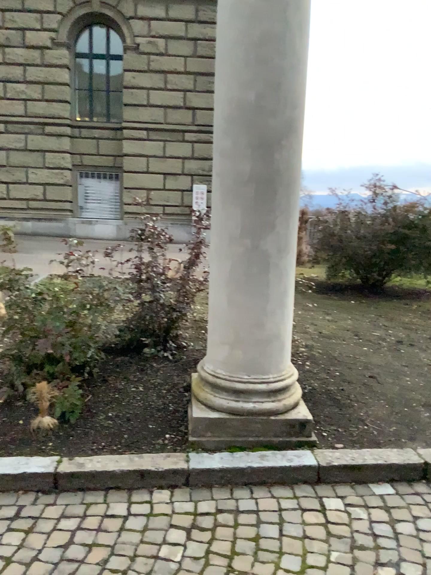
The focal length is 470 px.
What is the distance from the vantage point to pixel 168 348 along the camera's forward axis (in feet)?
13.0

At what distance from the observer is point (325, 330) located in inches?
190

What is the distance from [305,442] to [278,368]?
0.45 metres

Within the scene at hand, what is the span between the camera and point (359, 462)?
8.74 feet

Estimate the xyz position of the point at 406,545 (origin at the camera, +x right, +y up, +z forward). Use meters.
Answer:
(0.86, -1.19, 2.13)

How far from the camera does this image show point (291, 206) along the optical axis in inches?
108

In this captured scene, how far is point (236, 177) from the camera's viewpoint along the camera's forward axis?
265 cm

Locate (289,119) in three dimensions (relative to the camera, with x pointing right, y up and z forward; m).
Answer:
(0.42, 0.90, 2.63)

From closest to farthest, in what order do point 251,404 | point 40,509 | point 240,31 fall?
point 40,509
point 240,31
point 251,404

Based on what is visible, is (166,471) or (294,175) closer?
(166,471)

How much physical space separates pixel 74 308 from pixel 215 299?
37.3 inches

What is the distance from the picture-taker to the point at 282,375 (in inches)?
115

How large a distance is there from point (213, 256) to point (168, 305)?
132 cm

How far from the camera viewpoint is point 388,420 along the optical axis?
3.09 meters

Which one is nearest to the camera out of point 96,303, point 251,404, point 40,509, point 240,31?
point 40,509

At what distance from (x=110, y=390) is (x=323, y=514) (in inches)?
65.3

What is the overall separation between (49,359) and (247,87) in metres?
2.27

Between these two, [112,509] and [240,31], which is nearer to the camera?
[112,509]

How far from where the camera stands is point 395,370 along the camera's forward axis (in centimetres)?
386

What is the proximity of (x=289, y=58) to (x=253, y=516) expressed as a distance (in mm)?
2379

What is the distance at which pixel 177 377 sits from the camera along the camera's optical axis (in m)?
3.57

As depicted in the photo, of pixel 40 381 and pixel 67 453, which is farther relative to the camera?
pixel 40 381

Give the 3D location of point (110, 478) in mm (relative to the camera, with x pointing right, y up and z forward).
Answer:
(-552, -1040, 2504)
